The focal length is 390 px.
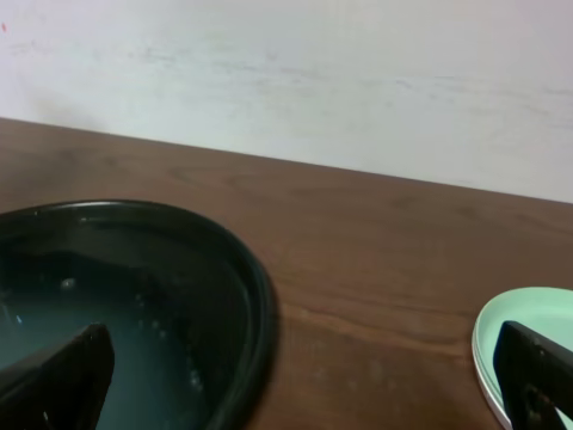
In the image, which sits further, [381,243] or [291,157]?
[291,157]

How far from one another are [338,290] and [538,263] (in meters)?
0.229

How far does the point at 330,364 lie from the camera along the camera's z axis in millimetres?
290

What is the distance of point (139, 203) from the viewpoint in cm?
44.7

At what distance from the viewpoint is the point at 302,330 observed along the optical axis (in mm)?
319

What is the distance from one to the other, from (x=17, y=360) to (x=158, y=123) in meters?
0.467

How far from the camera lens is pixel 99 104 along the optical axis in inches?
26.74

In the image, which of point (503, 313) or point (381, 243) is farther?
point (381, 243)

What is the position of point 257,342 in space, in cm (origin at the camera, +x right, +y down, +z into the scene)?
(-2.2, 9.4, 28.9)

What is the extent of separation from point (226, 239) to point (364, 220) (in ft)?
0.582

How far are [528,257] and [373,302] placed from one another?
20.4 centimetres

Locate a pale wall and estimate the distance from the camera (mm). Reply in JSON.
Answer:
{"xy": [301, 72], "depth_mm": 552}

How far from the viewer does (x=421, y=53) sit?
1.616ft

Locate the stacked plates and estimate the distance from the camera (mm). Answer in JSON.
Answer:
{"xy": [570, 329], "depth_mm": 311}

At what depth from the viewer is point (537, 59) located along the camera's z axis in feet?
1.501

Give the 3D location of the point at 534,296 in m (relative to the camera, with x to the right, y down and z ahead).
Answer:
(0.218, 0.072, 0.332)

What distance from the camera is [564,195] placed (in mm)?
526

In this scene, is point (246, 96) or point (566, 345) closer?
point (566, 345)

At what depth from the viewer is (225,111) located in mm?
617

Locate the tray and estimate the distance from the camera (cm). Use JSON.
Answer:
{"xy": [134, 298], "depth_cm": 33.5}
